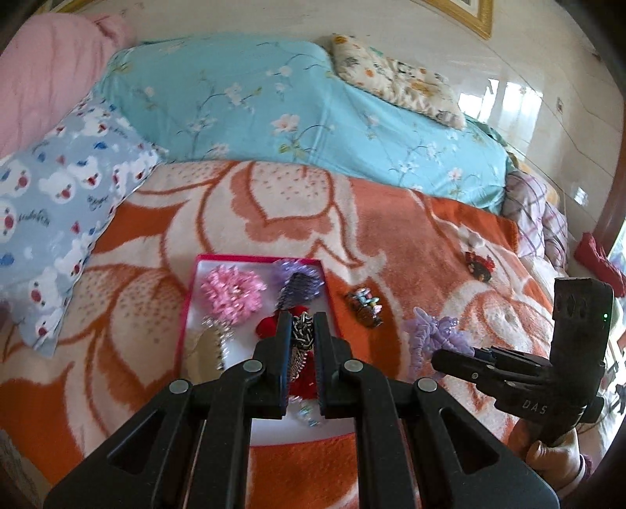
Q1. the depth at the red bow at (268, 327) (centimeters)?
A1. 30.1

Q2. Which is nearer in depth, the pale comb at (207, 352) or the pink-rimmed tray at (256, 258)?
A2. pale comb

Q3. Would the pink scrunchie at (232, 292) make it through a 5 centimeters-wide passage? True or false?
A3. False

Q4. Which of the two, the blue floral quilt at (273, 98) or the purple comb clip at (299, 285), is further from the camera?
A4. blue floral quilt

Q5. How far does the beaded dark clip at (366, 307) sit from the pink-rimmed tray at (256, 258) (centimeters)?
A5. 19.9

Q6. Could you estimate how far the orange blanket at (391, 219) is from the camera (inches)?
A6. 22.9

